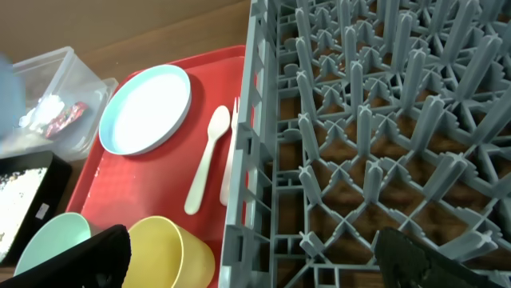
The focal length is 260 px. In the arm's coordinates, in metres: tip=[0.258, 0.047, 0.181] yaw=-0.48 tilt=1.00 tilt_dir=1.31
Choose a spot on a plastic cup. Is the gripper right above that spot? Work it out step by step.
Plastic cup: at (172, 258)
Spot straight below the gripper: (314, 274)
Offset right in the picture ~ -0.150 m
Offset up in the picture ~ 0.017 m
Picture right, in the arm's axes = (cos(yaw), sin(yaw)) = (cos(-0.48), sin(-0.48)) = (0.887, -0.462)
Picture up, in the arm's axes = (-sin(yaw), cos(yaw)) = (0.462, 0.887)
Move = offset right * picture right + offset up * picture up = -0.150 * (0.887, -0.462) + 0.017 * (0.462, 0.887) = (-0.125, 0.084) m
Goal = tip + move = (0.258, 0.047) + (-0.125, 0.084) = (0.133, 0.131) m
Length of the move = sqrt((-0.125)**2 + 0.084**2) = 0.151 m
Lined up (within 0.02 m)? 0.151 >= 0.02, so no
